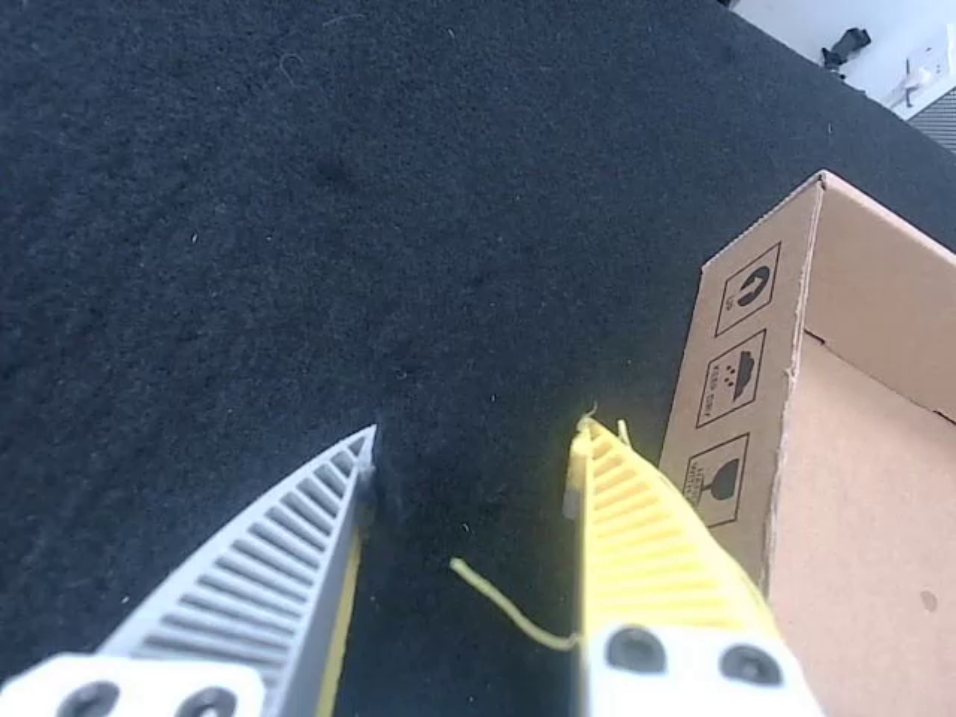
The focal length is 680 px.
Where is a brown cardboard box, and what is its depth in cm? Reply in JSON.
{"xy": [811, 441], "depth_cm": 20.2}
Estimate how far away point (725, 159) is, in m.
0.264
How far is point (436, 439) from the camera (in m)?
0.177
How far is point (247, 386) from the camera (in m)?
0.166
